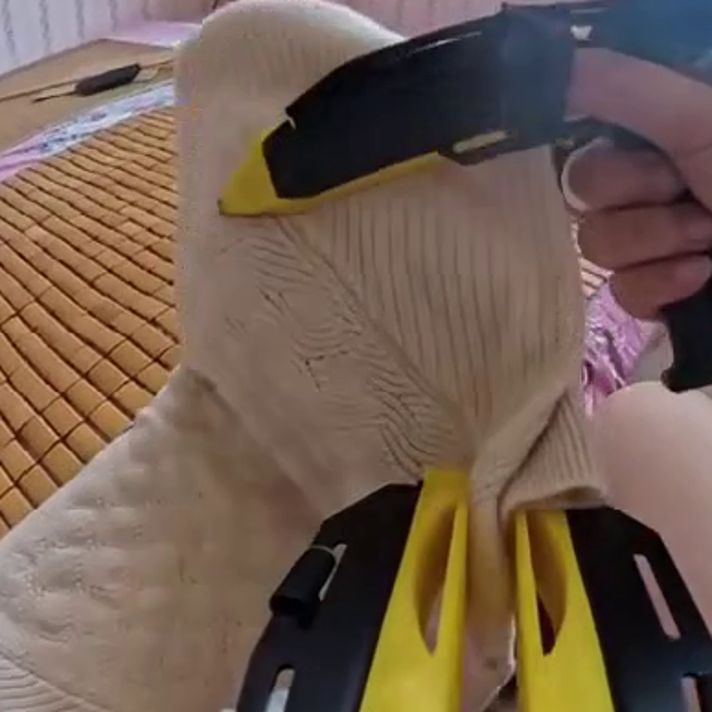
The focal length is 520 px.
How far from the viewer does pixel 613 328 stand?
53.5 cm

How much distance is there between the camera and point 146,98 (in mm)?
1109

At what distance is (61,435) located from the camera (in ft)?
1.389

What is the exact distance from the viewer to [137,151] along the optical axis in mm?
874

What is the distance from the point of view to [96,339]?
1.675 feet

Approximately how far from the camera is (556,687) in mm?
60
